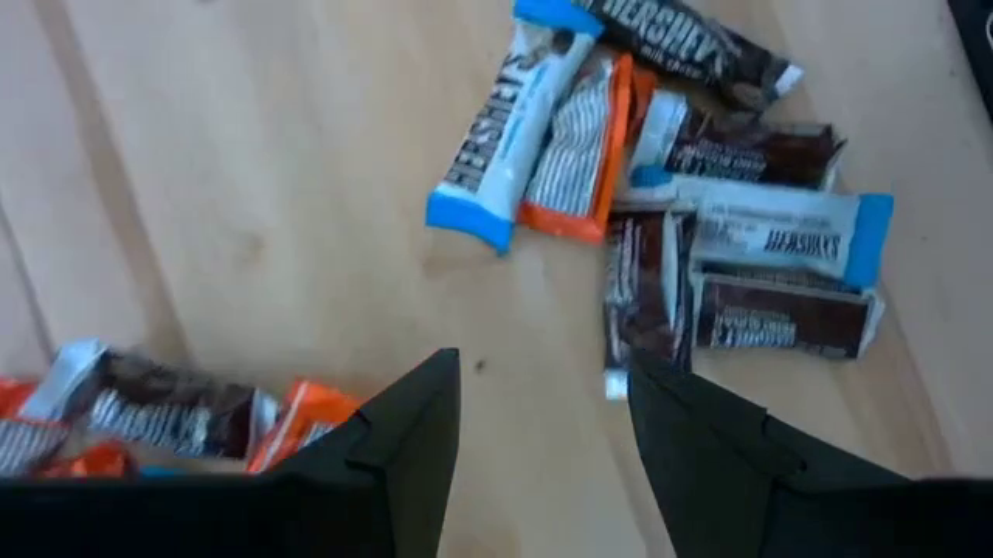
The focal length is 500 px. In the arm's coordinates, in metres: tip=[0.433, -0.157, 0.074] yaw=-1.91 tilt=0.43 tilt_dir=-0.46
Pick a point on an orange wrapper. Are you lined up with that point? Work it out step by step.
Orange wrapper: at (581, 163)
Where the gripper would land: (518, 351)
Gap right in the image ≈ 0.019 m
Gap up in the image ≈ 0.062 m
Image right, in the arm's axes = (cos(yaw), sin(yaw)) = (cos(-1.91), sin(-1.91)) = (-0.333, -0.943)
Image up, in the arm's axes = (-sin(yaw), cos(yaw)) = (0.943, -0.333)
Move = gap right × image right + gap up × image up = 0.019 × (-0.333, -0.943) + 0.062 × (0.943, -0.333) = (0.052, -0.039) m
Target = tip + move = (0.433, -0.157) + (0.052, -0.039) = (0.485, -0.196) m
Length of the move = √(0.052² + (-0.039)²) = 0.065 m
Lined up (within 0.02 m)? 0.065 ≥ 0.02, so no
